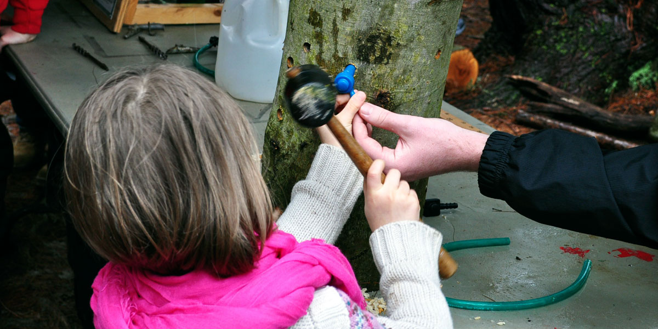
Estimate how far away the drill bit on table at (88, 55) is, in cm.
258.5
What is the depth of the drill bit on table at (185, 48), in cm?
278.9
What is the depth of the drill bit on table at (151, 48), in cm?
272.1
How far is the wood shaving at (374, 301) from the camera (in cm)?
152.5
